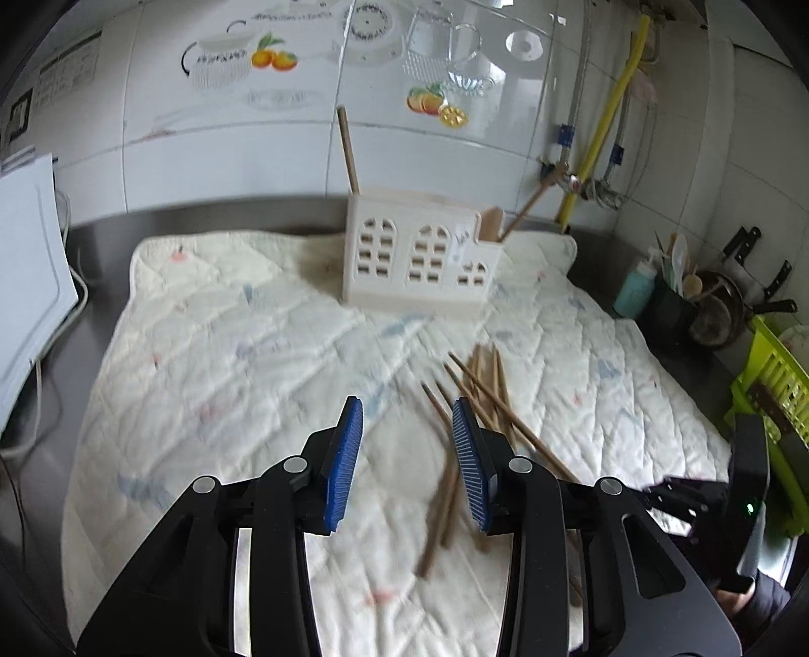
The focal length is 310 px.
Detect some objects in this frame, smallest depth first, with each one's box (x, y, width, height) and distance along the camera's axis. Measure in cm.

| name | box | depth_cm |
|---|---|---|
| wooden chopstick | [415, 382, 45, 196] | 20.3 |
| white quilted mat | [62, 232, 668, 425] | 28.1 |
| white plastic basket | [343, 190, 159, 127] | 34.6 |
| white panel | [123, 124, 207, 87] | 35.1 |
| white panel | [338, 0, 213, 155] | 37.8 |
| black utensil holder | [638, 275, 60, 76] | 44.6 |
| white panel | [328, 126, 198, 85] | 45.3 |
| white panel | [614, 201, 62, 52] | 54.8 |

